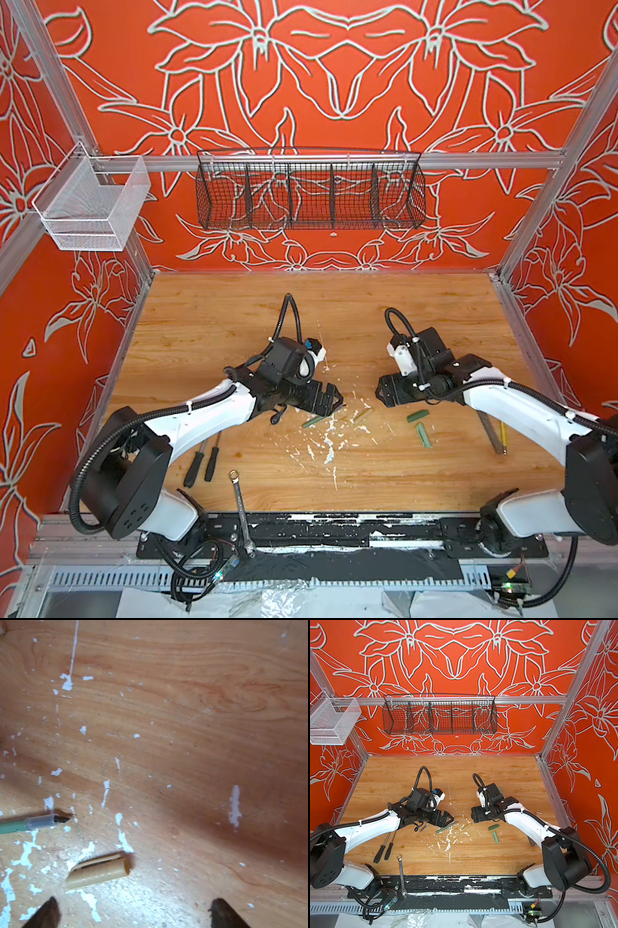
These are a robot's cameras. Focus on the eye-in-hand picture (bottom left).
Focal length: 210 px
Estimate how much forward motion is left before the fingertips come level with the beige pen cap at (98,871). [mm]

66

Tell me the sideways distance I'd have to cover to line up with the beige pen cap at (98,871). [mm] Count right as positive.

-29

